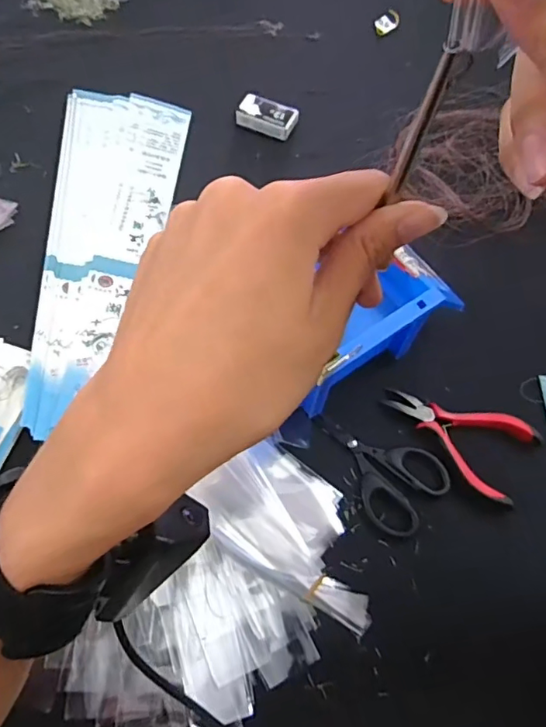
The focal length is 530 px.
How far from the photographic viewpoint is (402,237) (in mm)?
204

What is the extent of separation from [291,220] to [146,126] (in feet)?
1.439

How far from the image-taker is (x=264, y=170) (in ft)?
1.782

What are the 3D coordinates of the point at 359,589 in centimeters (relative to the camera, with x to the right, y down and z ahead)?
(5.9, 15.4, 36.2)

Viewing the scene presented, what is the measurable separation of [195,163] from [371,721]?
1.626 ft

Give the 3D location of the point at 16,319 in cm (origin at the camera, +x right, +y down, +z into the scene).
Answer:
(-21.7, -3.7, 45.1)

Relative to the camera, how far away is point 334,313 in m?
0.195

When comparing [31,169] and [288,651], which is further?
[31,169]

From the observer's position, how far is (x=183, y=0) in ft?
2.191

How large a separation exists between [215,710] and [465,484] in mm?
225

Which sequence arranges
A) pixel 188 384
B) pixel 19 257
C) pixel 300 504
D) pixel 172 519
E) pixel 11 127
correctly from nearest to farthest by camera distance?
pixel 188 384, pixel 172 519, pixel 300 504, pixel 19 257, pixel 11 127

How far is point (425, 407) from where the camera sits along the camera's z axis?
416 millimetres

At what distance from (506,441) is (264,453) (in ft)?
0.611

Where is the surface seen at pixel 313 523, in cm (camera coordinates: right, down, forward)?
(2.9, 11.5, 38.2)

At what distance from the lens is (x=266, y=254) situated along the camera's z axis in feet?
0.569

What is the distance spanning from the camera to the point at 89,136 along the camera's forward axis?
1.713 feet

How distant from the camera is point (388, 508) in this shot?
38.6 centimetres

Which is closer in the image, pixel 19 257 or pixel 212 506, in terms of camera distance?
pixel 212 506

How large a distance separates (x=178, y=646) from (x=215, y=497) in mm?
96

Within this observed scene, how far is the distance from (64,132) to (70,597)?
48.0 centimetres

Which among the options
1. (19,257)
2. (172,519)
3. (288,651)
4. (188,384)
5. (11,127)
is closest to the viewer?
(188,384)

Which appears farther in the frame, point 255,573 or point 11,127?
point 11,127

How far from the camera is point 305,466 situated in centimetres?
39.8
